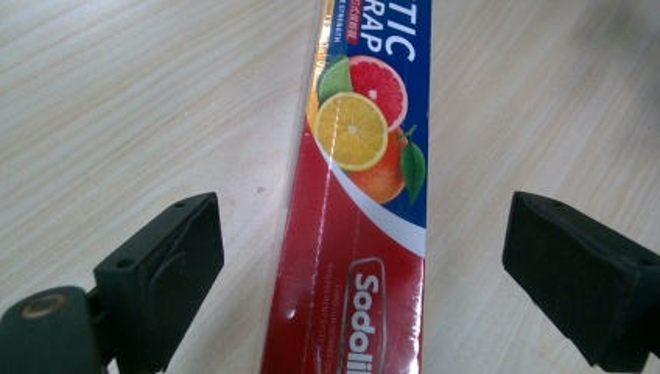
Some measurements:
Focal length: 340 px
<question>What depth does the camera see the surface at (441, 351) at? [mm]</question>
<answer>158 mm</answer>
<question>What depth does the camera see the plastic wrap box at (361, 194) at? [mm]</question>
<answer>116 mm</answer>
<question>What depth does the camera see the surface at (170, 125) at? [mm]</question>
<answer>165 mm</answer>
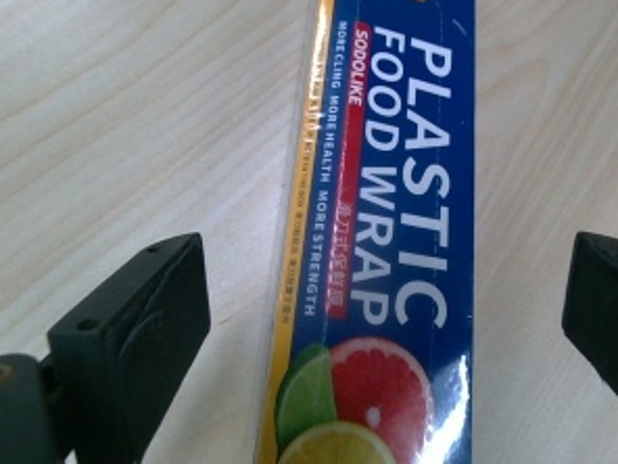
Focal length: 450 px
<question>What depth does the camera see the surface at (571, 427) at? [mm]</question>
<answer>158 mm</answer>
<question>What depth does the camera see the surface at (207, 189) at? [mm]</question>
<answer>165 mm</answer>
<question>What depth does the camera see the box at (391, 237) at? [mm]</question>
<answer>113 mm</answer>
